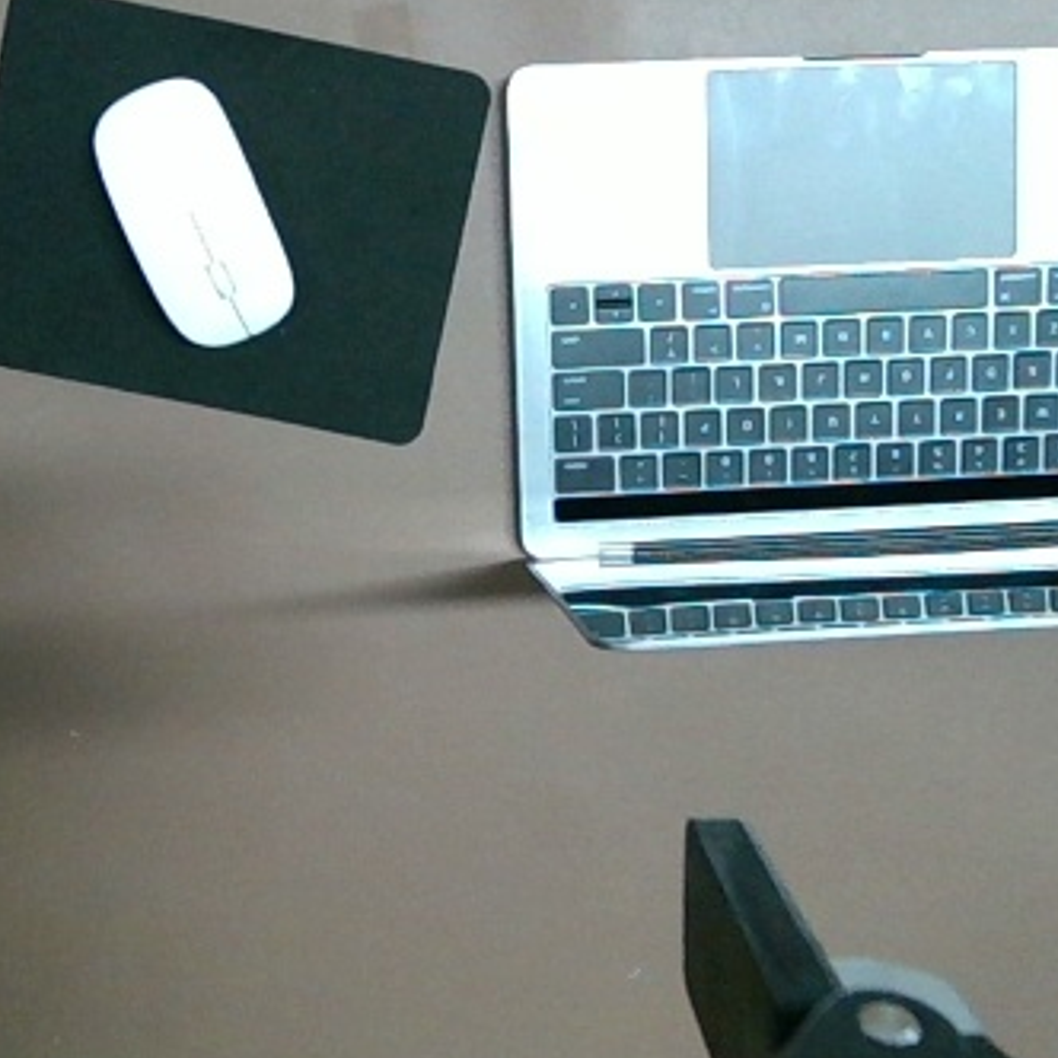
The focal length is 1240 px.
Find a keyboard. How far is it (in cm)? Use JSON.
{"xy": [916, 387], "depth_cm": 53.6}
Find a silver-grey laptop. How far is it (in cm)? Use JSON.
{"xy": [858, 317], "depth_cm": 53.1}
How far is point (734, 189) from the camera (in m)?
0.52
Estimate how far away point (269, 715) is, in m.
0.55
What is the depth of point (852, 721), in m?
0.56
